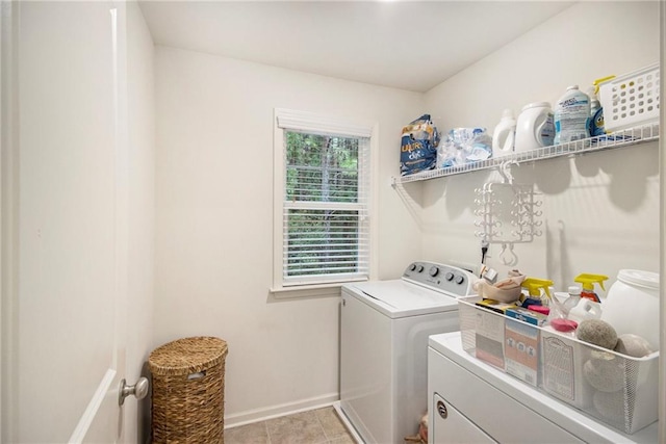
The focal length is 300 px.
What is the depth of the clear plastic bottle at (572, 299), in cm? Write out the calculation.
Endpoints: (577, 285), (566, 313)
Real size ≈ 10.1 cm
Size in the image = √((577 − 566)² + (313 − 285)²) = 30 px
Distance = focal length × real size ÷ size in the image = 300 × 10.1 ÷ 30 = 101.0 cm
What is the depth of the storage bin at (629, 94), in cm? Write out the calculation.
Endpoints: (658, 65), (605, 131)
Real size ≈ 30.5 cm
Size in the image = √((658 − 605)² + (131 − 65)²) = 85 px
Distance = focal length × real size ÷ size in the image = 300 × 30.5 ÷ 85 = 107.6 cm
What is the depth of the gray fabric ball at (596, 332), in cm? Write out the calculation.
Endpoints: (577, 327), (618, 340)
Real size ≈ 11.3 cm
Size in the image = √((618 − 577)² + (340 − 327)²) = 43 px
Distance = focal length × real size ÷ size in the image = 300 × 11.3 ÷ 43 = 78.8 cm
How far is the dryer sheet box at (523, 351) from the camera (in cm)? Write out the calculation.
Endpoints: (505, 317), (536, 386)
Real size ≈ 23.6 cm
Size in the image = √((536 − 505)² + (386 − 317)²) = 76 px
Distance = focal length × real size ÷ size in the image = 300 × 23.6 ÷ 76 = 93.2 cm
